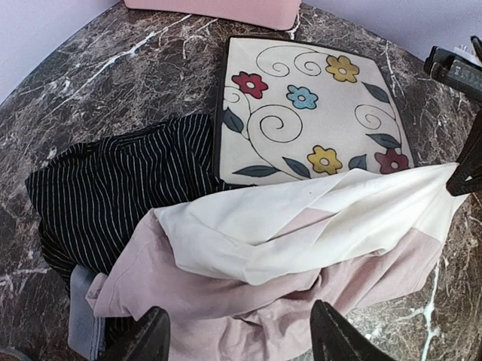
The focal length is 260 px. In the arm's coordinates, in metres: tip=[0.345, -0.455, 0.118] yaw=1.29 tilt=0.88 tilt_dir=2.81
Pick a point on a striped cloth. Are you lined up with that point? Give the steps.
Striped cloth: at (96, 189)
Where the gripper would land, going straight down: (234, 312)
Offset right in the image ≈ -0.110 m
Offset up in the image ≈ 0.086 m
Image right, in the arm's axes = (cos(yaw), sin(yaw)) = (cos(1.29), sin(1.29)) = (0.277, 0.961)
Image up, in the arm's axes = (-sin(yaw), cos(yaw)) = (-0.961, 0.277)
Move = offset right · image right + offset up · image up = -0.110 · (0.277, 0.961) + 0.086 · (-0.961, 0.277) = (-0.113, -0.082) m
New position = tip + move = (0.345, -0.455) + (-0.113, -0.082) = (0.232, -0.537) m
Distance to move = √((-0.113)² + (-0.082)²) = 0.140 m
Lined up (within 0.02 m)? 0.140 ≥ 0.02, so no
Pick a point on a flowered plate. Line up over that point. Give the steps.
Flowered plate: at (306, 110)
Where the gripper would land, going straight down: (234, 312)
Offset right in the image ≈ 0.079 m
Offset up in the image ≈ 0.186 m
Image right, in the arm's axes = (cos(yaw), sin(yaw)) = (cos(1.29), sin(1.29)) = (0.277, 0.961)
Image up, in the arm's axes = (-sin(yaw), cos(yaw)) = (-0.961, 0.277)
Move = offset right · image right + offset up · image up = 0.079 · (0.277, 0.961) + 0.186 · (-0.961, 0.277) = (-0.157, 0.127) m
New position = tip + move = (0.345, -0.455) + (-0.157, 0.127) = (0.188, -0.328) m
Distance to move = √((-0.157)² + 0.127²) = 0.202 m
Lined up before moving (within 0.02 m)? 0.202 ≥ 0.02, so no
